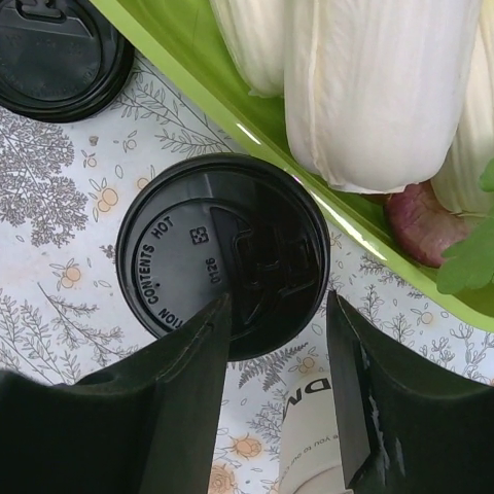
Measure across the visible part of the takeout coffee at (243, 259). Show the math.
Physical size ≈ 8.4 cm
Edges: (122, 222), (326, 285)
Size in pixels = sqrt((326 - 122)^2 + (285 - 222)^2) = 214 px
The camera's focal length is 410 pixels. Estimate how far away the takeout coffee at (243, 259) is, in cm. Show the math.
Depth = focal length * physical size / size in pixels = 410 * 8.4 / 214 = 16.1 cm
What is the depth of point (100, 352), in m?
0.289
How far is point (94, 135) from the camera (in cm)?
26.0
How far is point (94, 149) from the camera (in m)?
0.261
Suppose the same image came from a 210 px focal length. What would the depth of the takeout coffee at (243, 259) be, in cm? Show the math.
Depth = focal length * physical size / size in pixels = 210 * 8.4 / 214 = 8.2 cm
